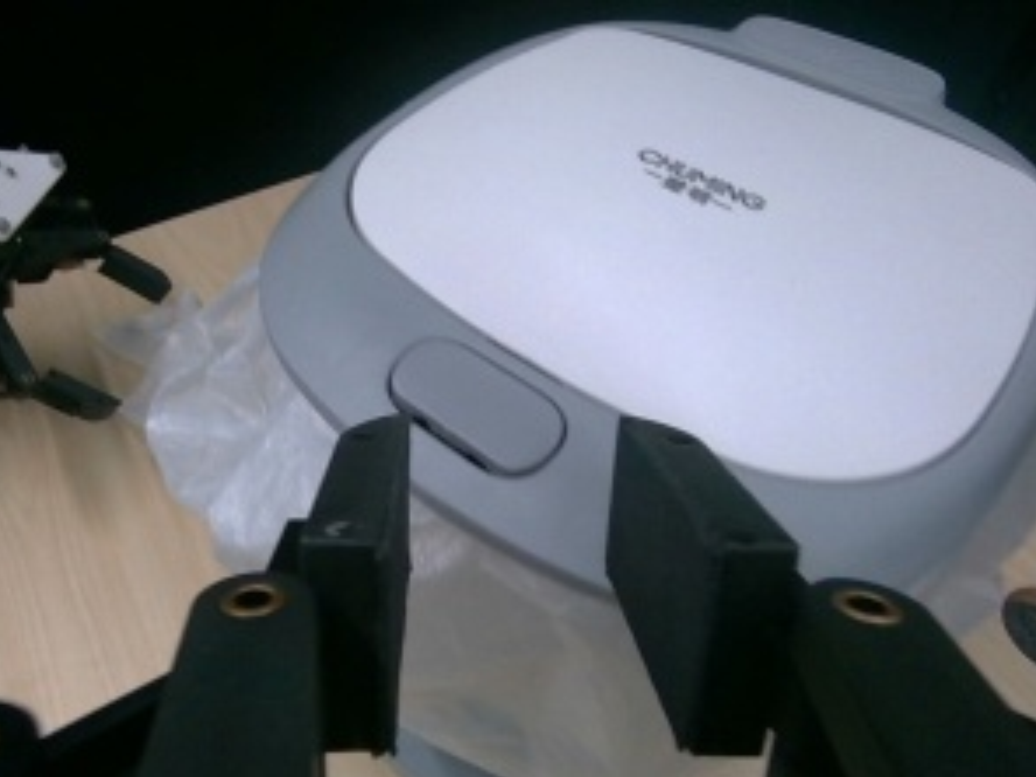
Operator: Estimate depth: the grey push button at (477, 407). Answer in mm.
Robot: Roughly 164 millimetres
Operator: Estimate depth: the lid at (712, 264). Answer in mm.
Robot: Roughly 186 millimetres
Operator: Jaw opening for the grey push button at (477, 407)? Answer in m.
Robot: Roughly 0.021 metres
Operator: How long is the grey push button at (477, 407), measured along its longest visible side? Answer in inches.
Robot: Roughly 1.6 inches
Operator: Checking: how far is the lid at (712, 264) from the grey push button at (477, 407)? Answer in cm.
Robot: Roughly 7.2 centimetres
